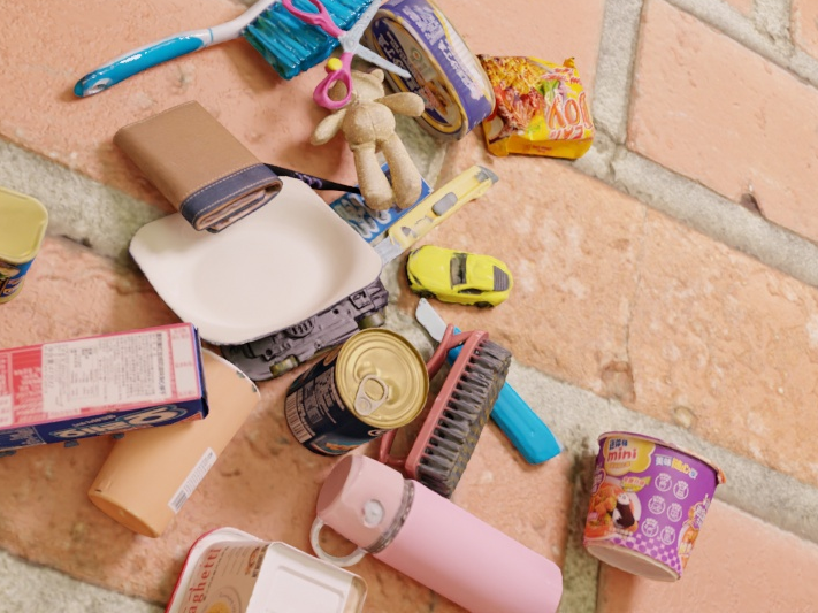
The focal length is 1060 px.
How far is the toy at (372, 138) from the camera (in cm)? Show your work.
Edge pixels: (374, 69), (374, 210)
Real span parallel to the image plane ≈ 12.4 cm
Span in the image = 210 - 69 = 141 px
Distance = focal length * real span / span in the image = 1060 * 12.4 / 141 = 93.2 cm
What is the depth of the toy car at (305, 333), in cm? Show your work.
Edge pixels: (231, 362), (388, 295)
Real span parallel to the image plane ≈ 13.9 cm
Span in the image = sqrt((388 - 231)^2 + (362 - 295)^2) = 171 px
Distance = focal length * real span / span in the image = 1060 * 13.9 / 171 = 86.2 cm
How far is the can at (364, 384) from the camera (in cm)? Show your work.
Edge pixels: (298, 441), (417, 351)
Real span parallel to the image plane ≈ 11.5 cm
Span in the image = sqrt((417 - 298)^2 + (441 - 351)^2) = 149 px
Distance = focal length * real span / span in the image = 1060 * 11.5 / 149 = 81.8 cm
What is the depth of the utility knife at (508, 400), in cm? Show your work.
Edge pixels: (418, 301), (550, 460)
Real span parallel to the image plane ≈ 18.1 cm
Span in the image = sqrt((550 - 418)^2 + (460 - 301)^2) = 207 px
Distance = focal length * real span / span in the image = 1060 * 18.1 / 207 = 92.7 cm
